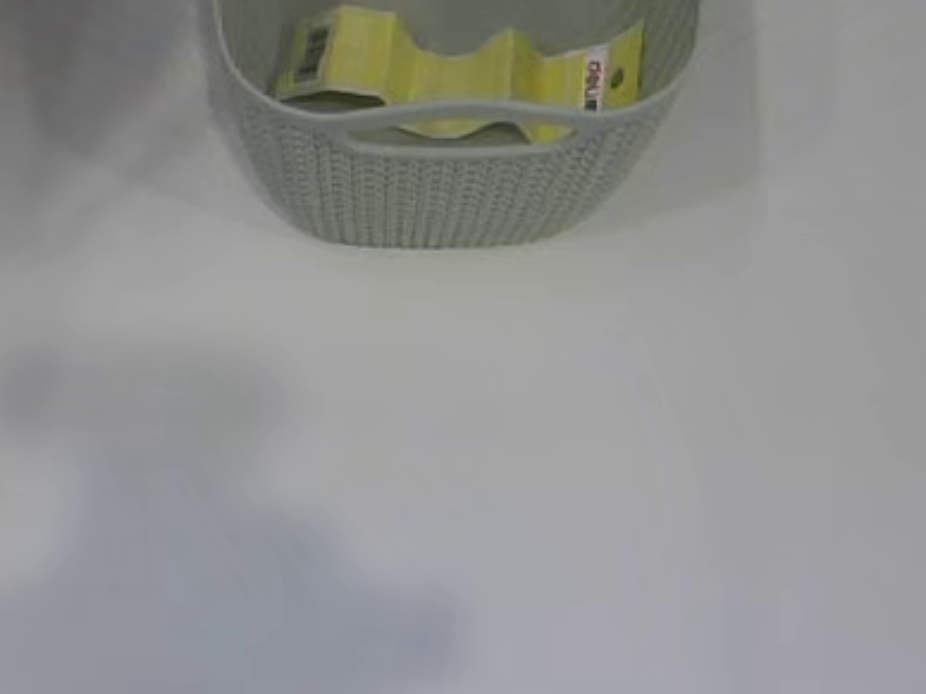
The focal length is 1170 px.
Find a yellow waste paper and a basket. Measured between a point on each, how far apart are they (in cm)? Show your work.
Yellow waste paper: pixel (354, 51), depth ≈ 44.0 cm
Basket: pixel (363, 184), depth ≈ 38.3 cm
Offset in the image plane ≈ 6.6 cm
Depth offset = 44.0 − 38.3 = 5.7 cm
Total distance = √(offset in the image plane² + depth offset²) = √(6.6² + 5.7²) = 8.7 cm
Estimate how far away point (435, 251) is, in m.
0.436
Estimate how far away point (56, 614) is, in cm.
39.3
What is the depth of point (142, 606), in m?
0.393
